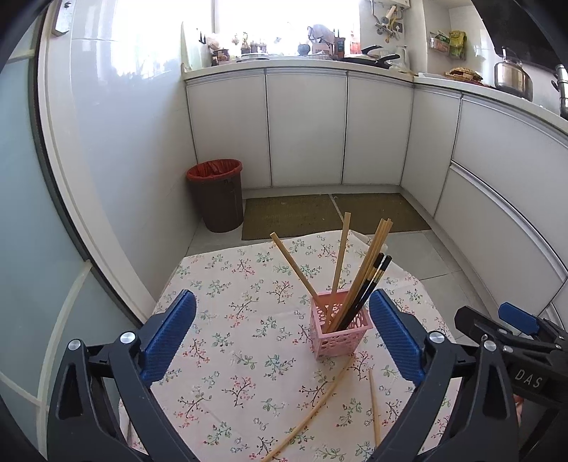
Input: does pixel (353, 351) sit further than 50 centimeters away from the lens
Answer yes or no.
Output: no
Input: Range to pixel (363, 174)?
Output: 119.1 centimeters, roughly.
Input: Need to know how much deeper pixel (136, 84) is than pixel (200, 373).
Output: Around 15.5 centimeters deeper.
